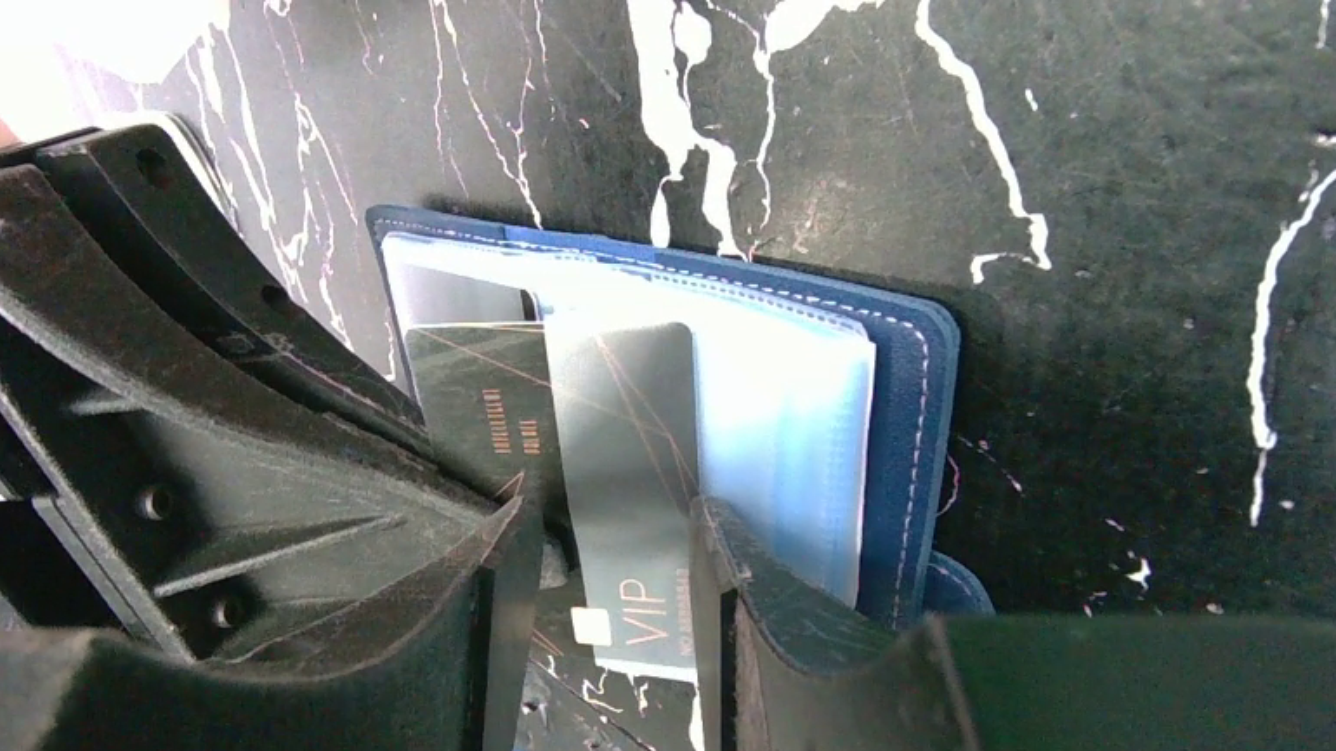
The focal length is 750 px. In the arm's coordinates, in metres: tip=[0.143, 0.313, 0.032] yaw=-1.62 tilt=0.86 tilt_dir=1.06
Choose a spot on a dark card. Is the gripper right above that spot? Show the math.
Dark card: pixel (625, 460)
Going straight down, the gripper lands at: (643, 493)
Offset right in the picture ≈ -0.004 m
Offset up in the picture ≈ 0.007 m
Picture right, in the arm's axes = (cos(yaw), sin(yaw)) = (cos(-1.62), sin(-1.62)) = (-0.049, -0.999)
Picture up, in the arm's axes = (-sin(yaw), cos(yaw)) = (0.999, -0.049)
Move = offset right × picture right + offset up × picture up = -0.004 × (-0.049, -0.999) + 0.007 × (0.999, -0.049) = (0.007, 0.004) m
New position = tip + move = (0.143, 0.313) + (0.007, 0.004) = (0.150, 0.317) m
Length of the move = √(0.007² + 0.004²) = 0.008 m
Lined up (within 0.02 m)? 0.008 < 0.02, so yes
